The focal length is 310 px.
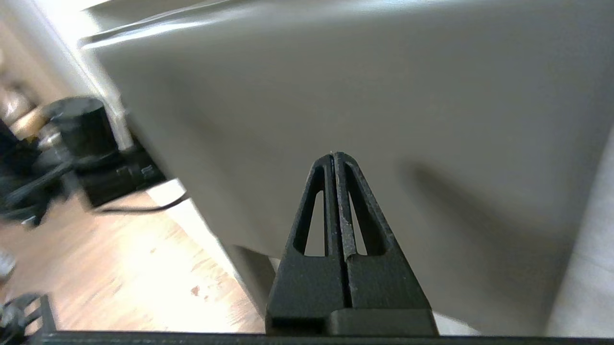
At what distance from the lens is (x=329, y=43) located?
165mm

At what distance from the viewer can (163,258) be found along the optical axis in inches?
44.04

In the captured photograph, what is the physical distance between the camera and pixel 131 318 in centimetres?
95.0

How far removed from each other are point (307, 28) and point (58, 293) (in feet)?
4.416

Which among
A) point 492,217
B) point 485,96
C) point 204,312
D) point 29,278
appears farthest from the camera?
point 29,278

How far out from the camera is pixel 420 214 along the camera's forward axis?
0.672 feet

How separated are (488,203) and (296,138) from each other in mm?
128

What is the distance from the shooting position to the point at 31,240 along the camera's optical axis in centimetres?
134.1

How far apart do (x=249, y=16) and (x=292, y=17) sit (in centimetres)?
3.1

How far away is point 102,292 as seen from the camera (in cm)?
104.5

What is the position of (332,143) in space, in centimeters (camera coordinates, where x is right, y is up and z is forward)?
(1.5, 2.2, 20.5)

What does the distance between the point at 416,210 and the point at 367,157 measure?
0.162 ft

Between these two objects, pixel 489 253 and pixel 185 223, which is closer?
pixel 489 253

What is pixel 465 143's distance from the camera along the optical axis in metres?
0.161

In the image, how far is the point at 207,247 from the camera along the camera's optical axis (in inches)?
43.83

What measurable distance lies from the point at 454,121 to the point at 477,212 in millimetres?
65

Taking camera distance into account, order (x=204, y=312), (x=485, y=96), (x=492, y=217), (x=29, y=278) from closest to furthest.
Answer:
1. (x=485, y=96)
2. (x=492, y=217)
3. (x=204, y=312)
4. (x=29, y=278)

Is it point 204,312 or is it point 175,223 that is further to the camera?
point 175,223

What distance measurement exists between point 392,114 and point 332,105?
0.037m

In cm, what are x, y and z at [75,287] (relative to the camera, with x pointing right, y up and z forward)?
(-82.2, -39.4, 107.6)

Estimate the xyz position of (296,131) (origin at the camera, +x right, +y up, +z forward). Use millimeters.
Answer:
(-9, 31, 216)

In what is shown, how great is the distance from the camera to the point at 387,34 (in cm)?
14.6

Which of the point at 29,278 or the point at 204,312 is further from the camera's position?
the point at 29,278
